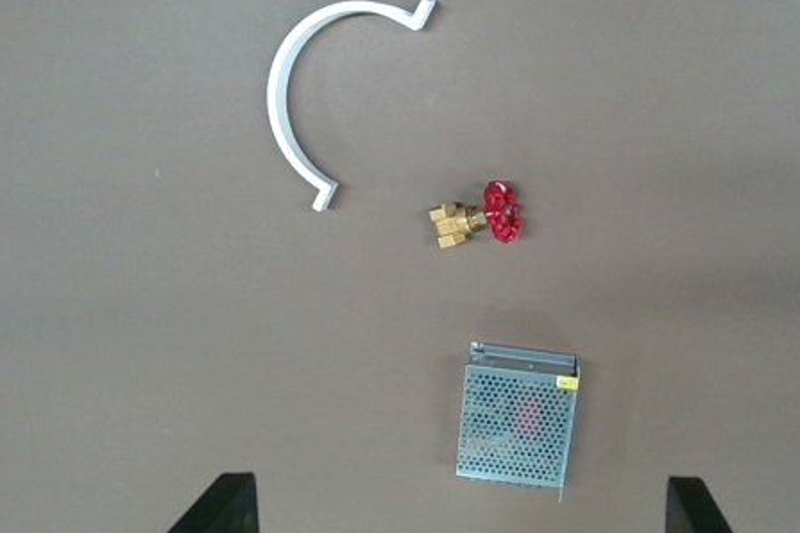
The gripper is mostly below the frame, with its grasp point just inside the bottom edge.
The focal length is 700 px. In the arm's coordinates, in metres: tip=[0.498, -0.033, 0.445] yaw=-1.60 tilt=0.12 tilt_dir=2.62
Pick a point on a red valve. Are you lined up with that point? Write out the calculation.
Red valve: pixel (502, 208)
Spot straight below the gripper: (523, 222)
Offset right in the image ≈ -0.017 m
Offset up in the image ≈ 0.018 m
Image right, in the arm's axes = (cos(yaw), sin(yaw)) = (cos(-1.60), sin(-1.60)) = (-0.029, -1.000)
Image up, in the arm's axes = (-sin(yaw), cos(yaw)) = (1.000, -0.029)
Move = offset right × image right + offset up × image up = -0.017 × (-0.029, -1.000) + 0.018 × (1.000, -0.029) = (0.018, 0.016) m
Goal = tip + move = (0.498, -0.033) + (0.018, 0.016) = (0.516, -0.017) m
Distance to move = √(0.018² + 0.016²) = 0.024 m
Lined up (within 0.02 m)? 0.024 ≥ 0.02, so no
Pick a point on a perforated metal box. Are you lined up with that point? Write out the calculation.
Perforated metal box: pixel (521, 392)
Spot straight below the gripper: (523, 222)
Offset right in the image ≈ -0.003 m
Offset up in the image ≈ -0.146 m
Image right, in the arm's axes = (cos(yaw), sin(yaw)) = (cos(-1.60), sin(-1.60)) = (-0.029, -1.000)
Image up, in the arm's axes = (-sin(yaw), cos(yaw)) = (1.000, -0.029)
Move = offset right × image right + offset up × image up = -0.003 × (-0.029, -1.000) + (-0.146) × (1.000, -0.029) = (-0.146, 0.007) m
Goal = tip + move = (0.498, -0.033) + (-0.146, 0.007) = (0.352, -0.026) m
Distance to move = √((-0.146)² + 0.007²) = 0.146 m
Lined up (within 0.02 m)? 0.146 ≥ 0.02, so no
